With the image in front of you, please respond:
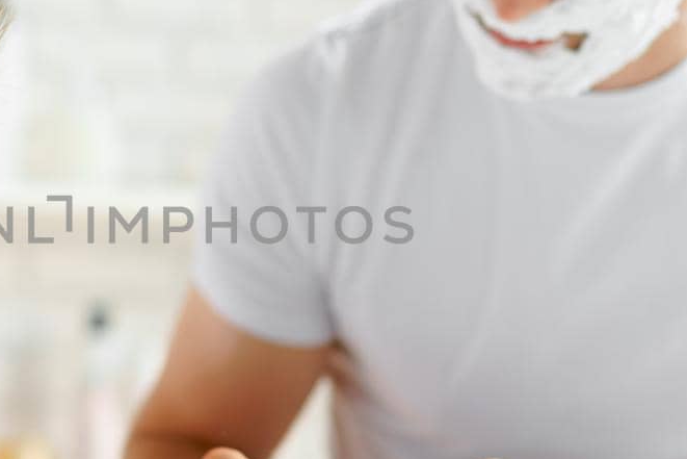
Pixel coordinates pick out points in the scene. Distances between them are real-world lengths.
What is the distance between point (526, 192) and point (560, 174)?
0.11ft

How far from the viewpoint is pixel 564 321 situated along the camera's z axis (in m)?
1.36

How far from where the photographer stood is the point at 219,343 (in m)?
1.42

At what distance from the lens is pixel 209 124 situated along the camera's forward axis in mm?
2727

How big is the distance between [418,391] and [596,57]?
0.34m

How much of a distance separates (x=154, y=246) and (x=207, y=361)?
1.23m

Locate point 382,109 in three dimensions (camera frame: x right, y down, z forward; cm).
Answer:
(4, -11, 143)

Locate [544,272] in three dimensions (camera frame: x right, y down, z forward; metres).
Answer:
(0.18, 0.04, 1.37)

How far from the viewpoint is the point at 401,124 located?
1.42 m

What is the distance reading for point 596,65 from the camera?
1.32 m

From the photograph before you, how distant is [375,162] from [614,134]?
22 centimetres

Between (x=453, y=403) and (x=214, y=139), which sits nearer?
(x=453, y=403)

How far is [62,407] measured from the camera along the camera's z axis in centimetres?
250

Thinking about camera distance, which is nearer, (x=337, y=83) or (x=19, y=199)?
(x=337, y=83)

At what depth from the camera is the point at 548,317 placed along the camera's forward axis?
4.47ft

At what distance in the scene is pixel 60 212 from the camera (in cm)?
245

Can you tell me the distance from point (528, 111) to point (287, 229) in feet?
0.79

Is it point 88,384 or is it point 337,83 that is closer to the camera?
point 337,83

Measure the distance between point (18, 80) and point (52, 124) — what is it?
97 millimetres

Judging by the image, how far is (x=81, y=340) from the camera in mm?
2563

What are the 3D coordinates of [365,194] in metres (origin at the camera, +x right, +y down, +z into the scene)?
(0.02, -0.03, 1.42)
